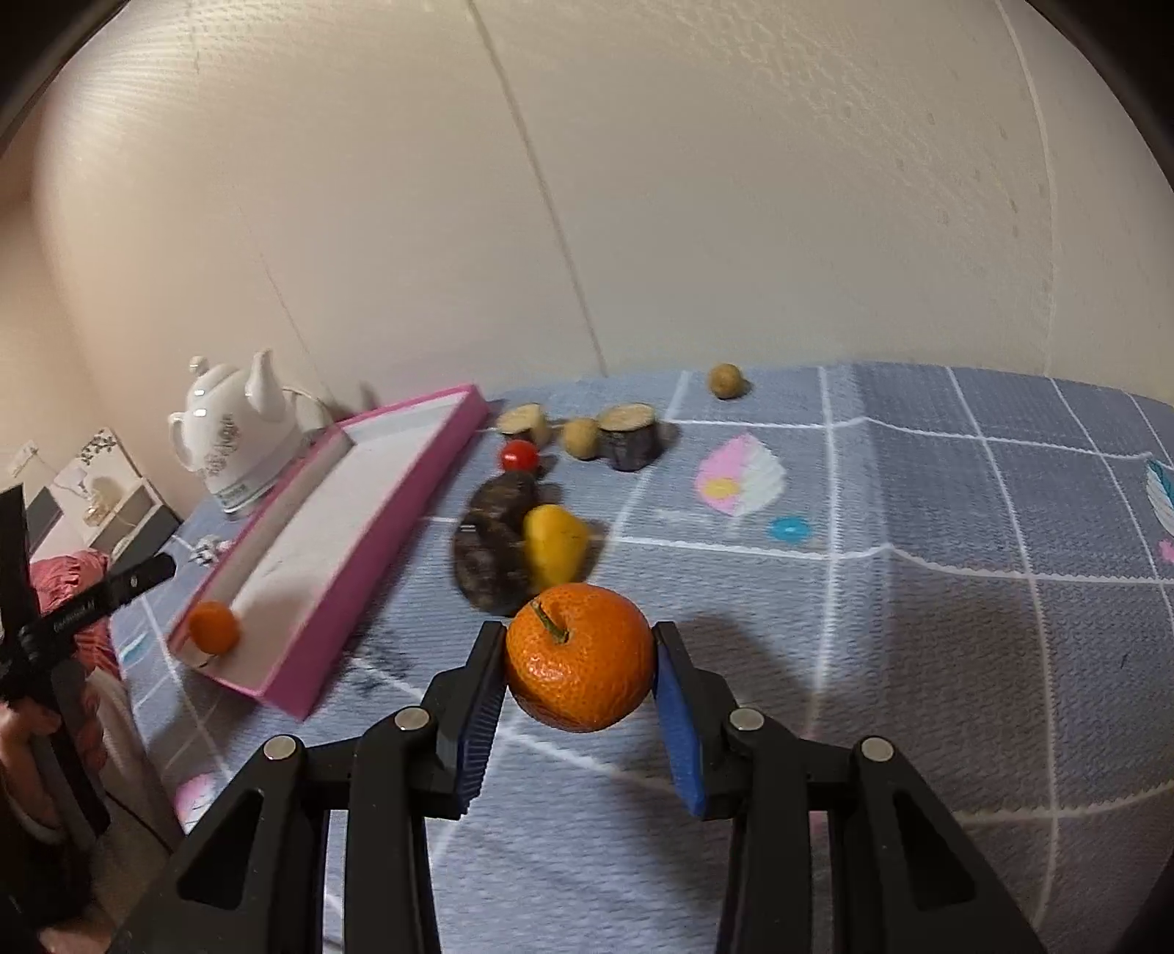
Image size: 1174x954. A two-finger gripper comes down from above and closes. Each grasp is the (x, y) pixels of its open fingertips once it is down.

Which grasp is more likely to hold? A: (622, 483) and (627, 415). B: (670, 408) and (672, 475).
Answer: A

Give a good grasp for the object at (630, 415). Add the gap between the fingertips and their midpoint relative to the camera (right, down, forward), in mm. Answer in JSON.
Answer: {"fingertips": [[623, 485], [662, 412]], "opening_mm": 75, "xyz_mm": [39, -39, 265]}

